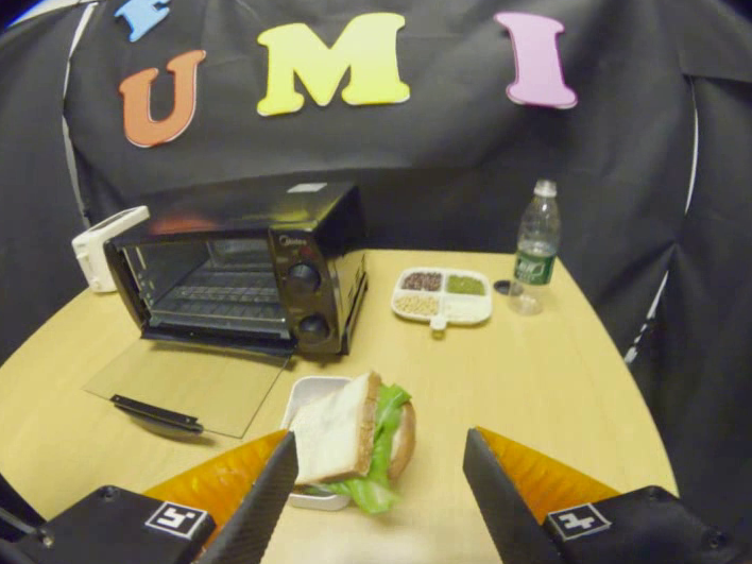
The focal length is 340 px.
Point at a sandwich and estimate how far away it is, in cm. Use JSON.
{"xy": [352, 427], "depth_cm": 22.1}
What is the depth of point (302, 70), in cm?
52.8
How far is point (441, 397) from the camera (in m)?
0.370
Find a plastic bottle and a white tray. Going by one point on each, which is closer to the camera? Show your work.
Plastic bottle: pixel (541, 223), depth ≈ 42.0 cm
White tray: pixel (460, 308), depth ≈ 50.4 cm
Compare the depths: 42.0 < 50.4
Closer to the camera: plastic bottle
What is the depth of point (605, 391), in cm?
34.2
